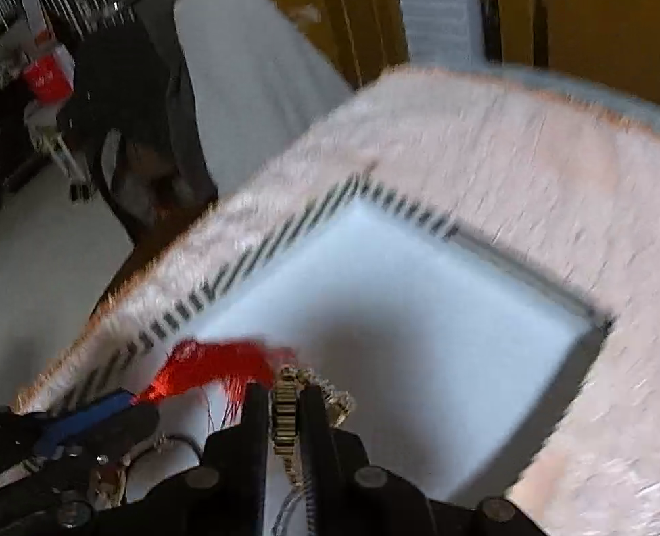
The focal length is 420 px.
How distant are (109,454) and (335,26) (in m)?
1.132

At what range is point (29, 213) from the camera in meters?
2.205

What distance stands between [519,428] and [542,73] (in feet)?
1.736

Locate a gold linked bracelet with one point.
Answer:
(286, 414)

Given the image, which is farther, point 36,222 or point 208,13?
point 36,222

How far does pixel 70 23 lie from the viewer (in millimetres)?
1941

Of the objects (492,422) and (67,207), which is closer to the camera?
(492,422)

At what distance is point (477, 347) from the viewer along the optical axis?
0.817 ft

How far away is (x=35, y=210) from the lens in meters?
2.210

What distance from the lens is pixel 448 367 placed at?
0.244 metres

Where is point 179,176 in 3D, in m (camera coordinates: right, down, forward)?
(-0.372, -0.233, 0.974)

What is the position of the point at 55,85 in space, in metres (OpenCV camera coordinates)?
(-1.684, -1.202, 2.016)

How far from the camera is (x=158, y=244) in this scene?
3.142 ft

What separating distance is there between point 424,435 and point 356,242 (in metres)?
0.162

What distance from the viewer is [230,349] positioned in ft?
0.703

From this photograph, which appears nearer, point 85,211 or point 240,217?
point 240,217

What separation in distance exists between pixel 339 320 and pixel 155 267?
0.187 meters

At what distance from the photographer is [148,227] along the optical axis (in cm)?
107.2
